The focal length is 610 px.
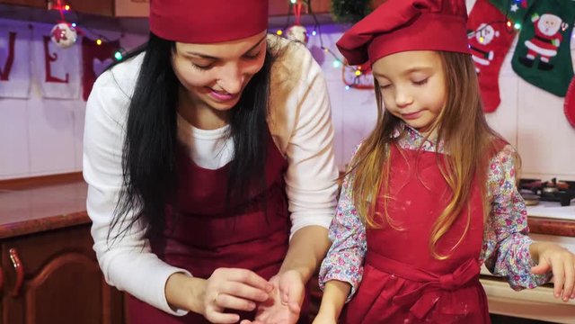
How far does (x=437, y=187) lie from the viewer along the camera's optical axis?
3.47ft

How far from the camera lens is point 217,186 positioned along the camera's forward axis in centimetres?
107

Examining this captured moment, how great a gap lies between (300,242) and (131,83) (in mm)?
403

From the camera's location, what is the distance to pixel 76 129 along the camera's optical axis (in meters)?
2.31

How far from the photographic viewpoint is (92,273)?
178cm

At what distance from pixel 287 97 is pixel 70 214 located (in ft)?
2.80

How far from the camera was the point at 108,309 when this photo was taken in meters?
1.83

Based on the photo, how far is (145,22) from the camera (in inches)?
91.2

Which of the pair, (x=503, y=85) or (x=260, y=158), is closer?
(x=260, y=158)

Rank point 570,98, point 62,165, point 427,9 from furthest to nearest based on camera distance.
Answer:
point 62,165 > point 570,98 > point 427,9

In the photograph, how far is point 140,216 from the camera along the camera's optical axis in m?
1.07

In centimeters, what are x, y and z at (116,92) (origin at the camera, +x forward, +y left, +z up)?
(103, 29, 12)

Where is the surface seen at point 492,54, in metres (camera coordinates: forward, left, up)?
(2.00, -0.68, 0.35)

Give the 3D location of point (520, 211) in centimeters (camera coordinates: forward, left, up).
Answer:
(107, -41, -9)

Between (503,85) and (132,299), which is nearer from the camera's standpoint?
(132,299)

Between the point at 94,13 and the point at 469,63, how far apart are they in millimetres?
1445

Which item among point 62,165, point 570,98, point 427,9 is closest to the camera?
point 427,9

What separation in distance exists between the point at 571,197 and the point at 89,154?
1296 millimetres

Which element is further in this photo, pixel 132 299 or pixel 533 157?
pixel 533 157

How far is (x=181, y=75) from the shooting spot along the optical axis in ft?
3.01

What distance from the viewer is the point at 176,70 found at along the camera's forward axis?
94cm

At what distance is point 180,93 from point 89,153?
0.62 ft

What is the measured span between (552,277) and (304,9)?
1.28 meters
